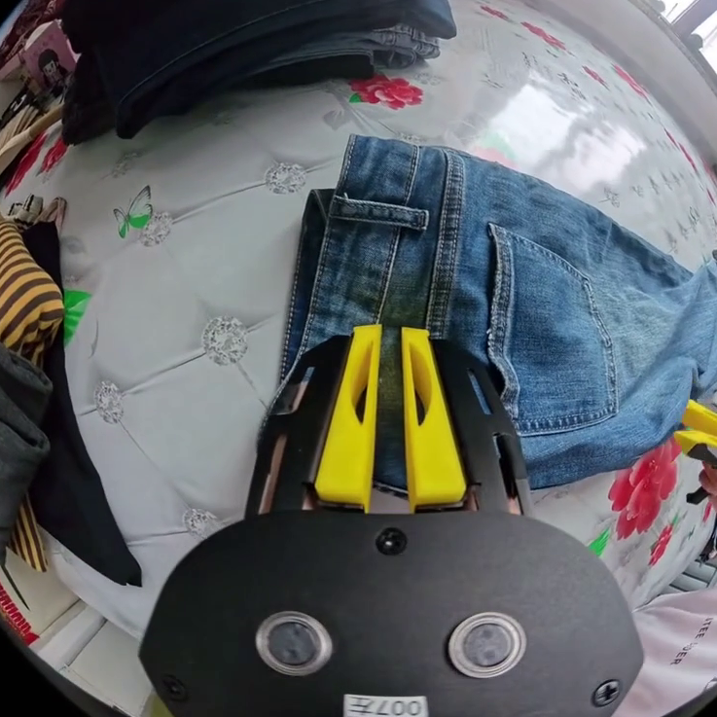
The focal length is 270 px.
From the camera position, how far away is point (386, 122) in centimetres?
20.9

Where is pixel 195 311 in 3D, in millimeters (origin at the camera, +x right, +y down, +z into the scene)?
(-124, -32, 186)

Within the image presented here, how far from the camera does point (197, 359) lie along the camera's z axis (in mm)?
185

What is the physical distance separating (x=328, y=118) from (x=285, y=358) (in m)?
0.234

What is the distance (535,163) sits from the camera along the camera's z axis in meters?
0.221

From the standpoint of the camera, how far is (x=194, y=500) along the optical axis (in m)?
0.178

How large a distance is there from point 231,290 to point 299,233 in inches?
2.63

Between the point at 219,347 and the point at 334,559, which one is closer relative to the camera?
the point at 334,559

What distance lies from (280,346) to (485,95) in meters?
0.399

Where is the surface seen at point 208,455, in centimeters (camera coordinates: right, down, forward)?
(-11.1, 7.2, 18.2)

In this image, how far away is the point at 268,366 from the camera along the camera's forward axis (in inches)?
7.44

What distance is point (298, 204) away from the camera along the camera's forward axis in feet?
0.647

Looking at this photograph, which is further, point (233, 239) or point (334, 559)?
point (233, 239)

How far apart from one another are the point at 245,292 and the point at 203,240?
6.0 centimetres

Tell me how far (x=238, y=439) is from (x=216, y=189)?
0.202 meters

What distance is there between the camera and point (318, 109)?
0.204 metres

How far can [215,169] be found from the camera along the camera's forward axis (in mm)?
193

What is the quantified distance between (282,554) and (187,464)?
17.6cm

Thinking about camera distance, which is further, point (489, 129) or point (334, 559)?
point (489, 129)

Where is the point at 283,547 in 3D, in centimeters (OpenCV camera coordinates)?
(-1.7, 4.1, 5.1)

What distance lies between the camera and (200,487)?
0.179m
